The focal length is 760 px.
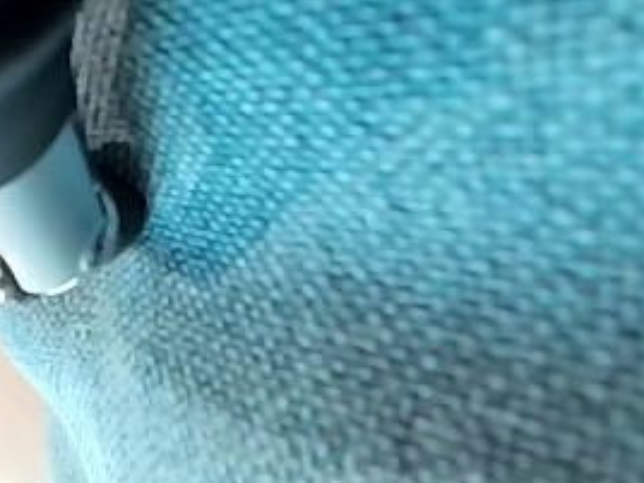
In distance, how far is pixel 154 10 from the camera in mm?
91

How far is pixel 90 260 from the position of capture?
0.350 ft

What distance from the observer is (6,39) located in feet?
0.232

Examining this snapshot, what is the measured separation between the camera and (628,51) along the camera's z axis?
7.6 cm

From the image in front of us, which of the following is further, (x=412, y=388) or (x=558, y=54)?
(x=412, y=388)

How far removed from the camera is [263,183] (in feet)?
0.318

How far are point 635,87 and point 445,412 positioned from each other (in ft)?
0.137

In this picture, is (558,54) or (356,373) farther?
(356,373)

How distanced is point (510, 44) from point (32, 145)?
5.3cm

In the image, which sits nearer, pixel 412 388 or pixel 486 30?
pixel 486 30

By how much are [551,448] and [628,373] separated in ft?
0.038

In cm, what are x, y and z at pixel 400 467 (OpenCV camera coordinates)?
(0.8, 2.7, 10.2)

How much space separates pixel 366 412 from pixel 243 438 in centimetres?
1.9

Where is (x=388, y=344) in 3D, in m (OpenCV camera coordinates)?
(0.007, 0.012, 0.101)

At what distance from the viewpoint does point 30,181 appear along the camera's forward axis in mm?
90

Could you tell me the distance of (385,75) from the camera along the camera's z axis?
0.280ft

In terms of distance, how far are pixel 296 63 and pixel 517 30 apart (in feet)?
0.076

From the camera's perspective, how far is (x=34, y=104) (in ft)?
0.273

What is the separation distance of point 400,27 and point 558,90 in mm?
16

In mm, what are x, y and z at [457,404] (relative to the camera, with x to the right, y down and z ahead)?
(14, 18, 97)

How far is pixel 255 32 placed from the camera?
0.089 meters
